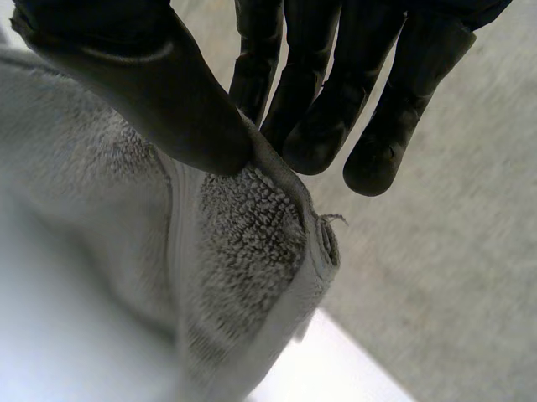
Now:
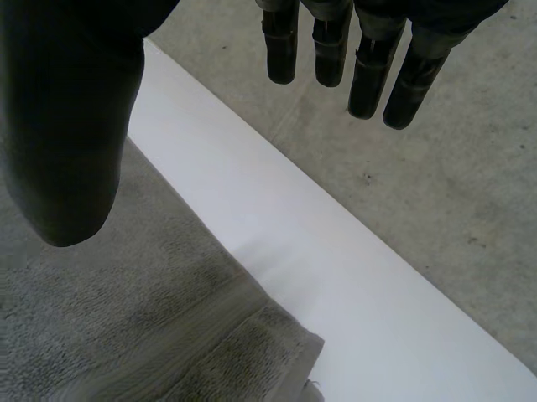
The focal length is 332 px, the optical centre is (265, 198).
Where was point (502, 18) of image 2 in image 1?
[416, 146]
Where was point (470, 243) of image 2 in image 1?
[404, 325]
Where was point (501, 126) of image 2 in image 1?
[422, 227]
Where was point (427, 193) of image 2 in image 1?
[368, 280]
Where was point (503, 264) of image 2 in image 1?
[432, 345]
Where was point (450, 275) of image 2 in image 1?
[390, 353]
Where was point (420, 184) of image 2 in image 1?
[362, 271]
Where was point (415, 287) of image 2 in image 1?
[358, 366]
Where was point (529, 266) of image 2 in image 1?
[452, 348]
